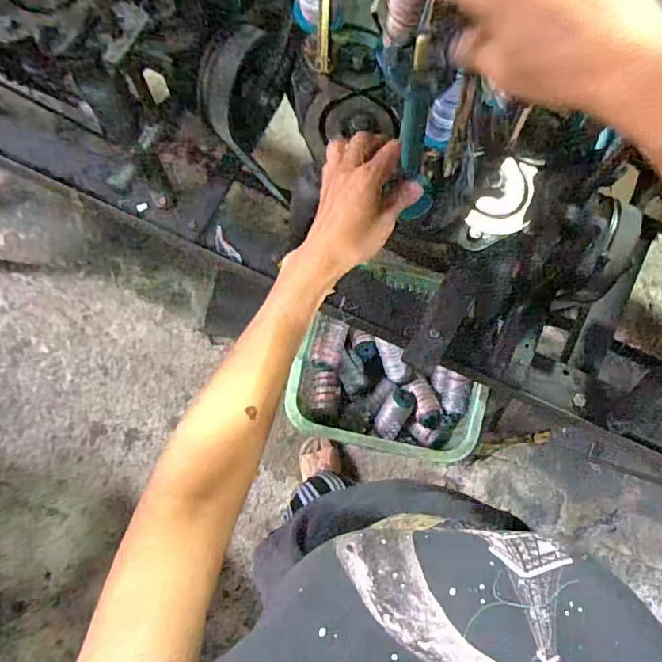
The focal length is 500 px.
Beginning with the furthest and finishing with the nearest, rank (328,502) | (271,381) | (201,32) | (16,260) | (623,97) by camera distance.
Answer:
1. (16,260)
2. (201,32)
3. (328,502)
4. (271,381)
5. (623,97)

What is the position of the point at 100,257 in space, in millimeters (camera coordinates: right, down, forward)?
(-539, -166, 1388)

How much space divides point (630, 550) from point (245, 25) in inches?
51.54

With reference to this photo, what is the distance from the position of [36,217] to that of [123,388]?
1.610 ft

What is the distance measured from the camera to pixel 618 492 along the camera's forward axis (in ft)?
3.647

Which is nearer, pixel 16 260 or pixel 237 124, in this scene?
pixel 237 124

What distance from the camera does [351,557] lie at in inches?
10.27

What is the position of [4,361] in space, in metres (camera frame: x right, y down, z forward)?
(-0.728, 0.086, 1.318)

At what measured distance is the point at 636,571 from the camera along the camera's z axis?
3.508 ft

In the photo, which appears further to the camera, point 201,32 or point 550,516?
point 550,516

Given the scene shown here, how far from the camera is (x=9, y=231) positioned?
1413 millimetres

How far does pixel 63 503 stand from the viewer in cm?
123.2

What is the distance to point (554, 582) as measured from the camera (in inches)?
9.21

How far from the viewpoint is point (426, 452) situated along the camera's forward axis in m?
0.857

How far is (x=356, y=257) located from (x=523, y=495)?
99.9 cm

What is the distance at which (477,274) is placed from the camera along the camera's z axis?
58.9cm

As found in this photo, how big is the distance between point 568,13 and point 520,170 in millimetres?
306

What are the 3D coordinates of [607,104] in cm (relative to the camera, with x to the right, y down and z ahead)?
(12.9, -10.4, 21.9)

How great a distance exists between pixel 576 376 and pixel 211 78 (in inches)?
21.98

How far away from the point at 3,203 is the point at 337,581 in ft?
4.942

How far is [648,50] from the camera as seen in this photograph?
20.3 cm

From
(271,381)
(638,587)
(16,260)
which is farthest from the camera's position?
(16,260)

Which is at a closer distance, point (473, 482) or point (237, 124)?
point (237, 124)
